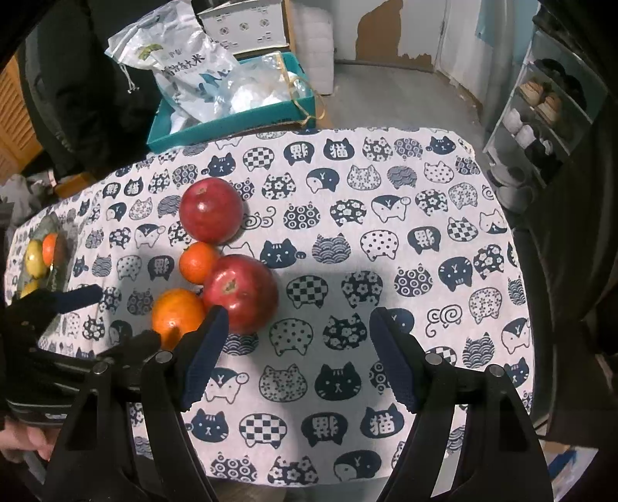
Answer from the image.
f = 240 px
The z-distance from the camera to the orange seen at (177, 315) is 168 mm.
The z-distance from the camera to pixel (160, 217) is 280 mm.
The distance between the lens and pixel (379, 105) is 923 mm.
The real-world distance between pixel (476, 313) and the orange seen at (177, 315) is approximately 278 mm.
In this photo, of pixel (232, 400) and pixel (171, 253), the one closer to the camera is pixel (232, 400).
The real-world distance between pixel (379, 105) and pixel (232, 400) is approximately 1185 mm.
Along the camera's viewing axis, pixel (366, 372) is 188 mm out.
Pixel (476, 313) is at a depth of 186 mm.
